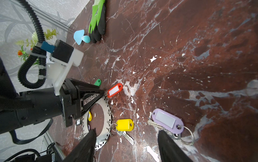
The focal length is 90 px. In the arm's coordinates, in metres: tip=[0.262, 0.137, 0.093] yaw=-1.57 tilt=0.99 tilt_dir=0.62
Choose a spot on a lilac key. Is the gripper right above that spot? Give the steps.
Lilac key: at (167, 120)
Where the gripper would land: (156, 124)
Gap right in the image ≈ 0.019 m
Gap up in the image ≈ 0.006 m
Image right, in the arm's axes = (cos(yaw), sin(yaw)) = (cos(-1.57), sin(-1.57)) = (0.001, -1.000)
Image up, in the arm's axes = (-sin(yaw), cos(yaw)) = (1.000, 0.001)
Move = gap right × image right + gap up × image up = 0.019 × (0.001, -1.000) + 0.006 × (1.000, 0.001) = (0.006, -0.019) m
Goal = tip + move = (0.262, 0.137) + (0.006, -0.019) = (0.268, 0.118) m
Distance to move = √(0.006² + (-0.019)²) = 0.01992 m
Lined up (within 0.02 m)? 0.01992 < 0.02, so yes
